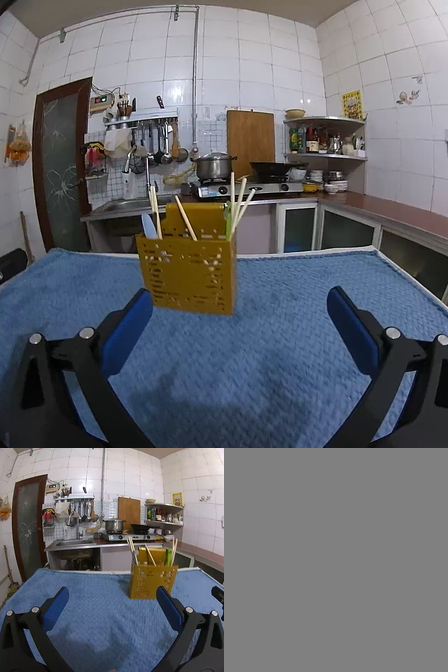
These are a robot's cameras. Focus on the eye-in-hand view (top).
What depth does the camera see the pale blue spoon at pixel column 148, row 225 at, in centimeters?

Around 34.1 centimeters.

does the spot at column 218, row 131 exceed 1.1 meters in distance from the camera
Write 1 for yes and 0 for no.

1

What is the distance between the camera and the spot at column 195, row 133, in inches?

About 62.7 inches from the camera.

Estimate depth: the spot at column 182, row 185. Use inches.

The camera is 64.4 inches from the spot at column 182, row 185.

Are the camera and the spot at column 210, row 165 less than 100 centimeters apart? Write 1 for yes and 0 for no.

0

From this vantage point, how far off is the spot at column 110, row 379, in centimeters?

The depth is 18.2 centimeters.

